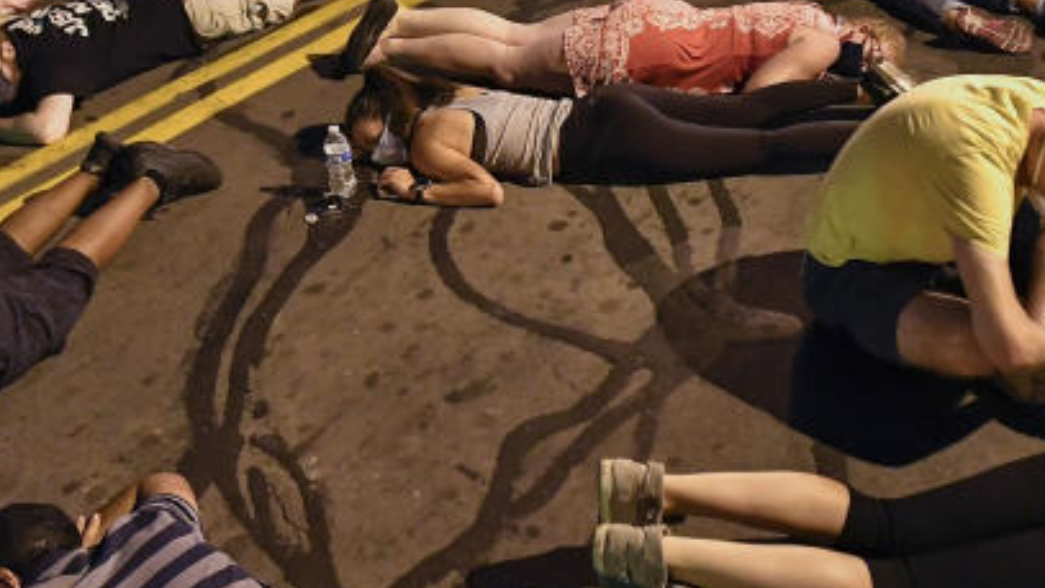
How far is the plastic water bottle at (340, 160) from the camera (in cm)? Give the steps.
Edges: (338, 125), (342, 205)
Actual size ≈ 34.5 cm
Size in pixels = √((342 − 338)² + (205 − 125)²) = 80 px
Focal length ≈ 1140 px
Distance = focal length × actual size / size in pixels = 1140 × 34.5 / 80 = 491.6 cm
